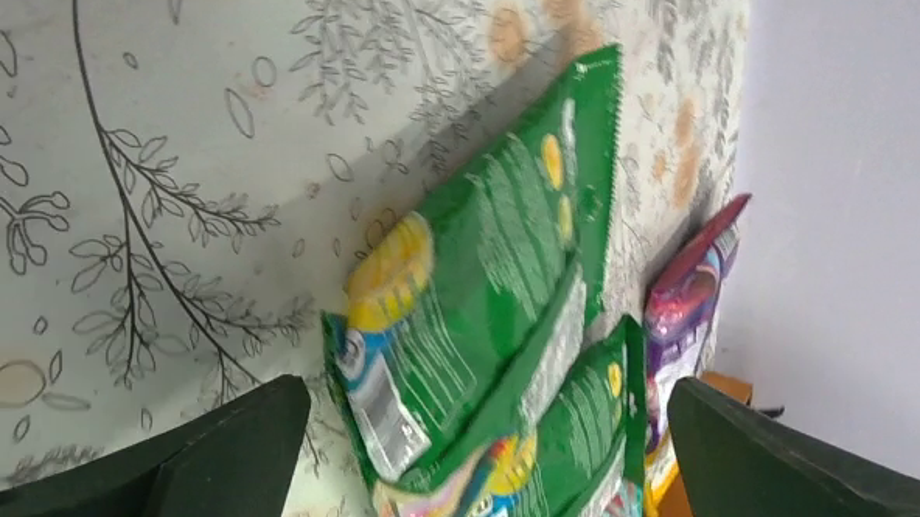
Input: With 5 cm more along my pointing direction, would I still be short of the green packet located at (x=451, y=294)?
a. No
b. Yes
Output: a.
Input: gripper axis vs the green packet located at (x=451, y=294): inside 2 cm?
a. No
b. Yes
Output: b.
